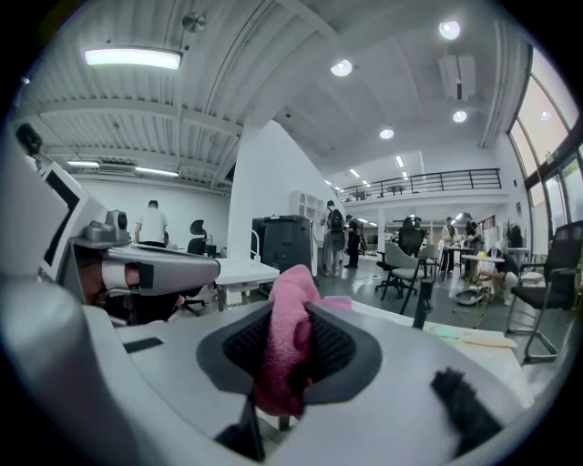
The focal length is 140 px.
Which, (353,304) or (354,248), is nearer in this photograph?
(353,304)

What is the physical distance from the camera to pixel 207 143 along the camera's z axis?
2169 mm

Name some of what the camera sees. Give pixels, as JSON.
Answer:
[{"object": "pink towel", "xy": [284, 350]}]

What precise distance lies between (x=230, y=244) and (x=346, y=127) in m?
6.67

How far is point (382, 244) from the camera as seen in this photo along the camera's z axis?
16.828ft

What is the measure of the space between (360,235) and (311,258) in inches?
95.95

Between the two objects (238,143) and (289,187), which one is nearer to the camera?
(238,143)

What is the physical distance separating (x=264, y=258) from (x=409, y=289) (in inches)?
66.07

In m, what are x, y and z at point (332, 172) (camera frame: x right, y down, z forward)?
(2.047, -3.357, 6.844)

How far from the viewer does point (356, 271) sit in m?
3.20

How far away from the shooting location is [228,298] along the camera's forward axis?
1461 mm

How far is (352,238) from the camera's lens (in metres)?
3.57

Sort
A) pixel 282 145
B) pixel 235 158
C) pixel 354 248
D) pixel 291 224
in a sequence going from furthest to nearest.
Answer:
pixel 354 248
pixel 282 145
pixel 235 158
pixel 291 224

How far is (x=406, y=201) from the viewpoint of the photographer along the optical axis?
4433 mm

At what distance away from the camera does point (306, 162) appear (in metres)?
3.49

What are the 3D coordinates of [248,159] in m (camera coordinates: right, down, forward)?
(-0.586, -0.966, 1.581)

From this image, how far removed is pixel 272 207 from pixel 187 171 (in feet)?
9.55

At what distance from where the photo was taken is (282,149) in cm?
291.0
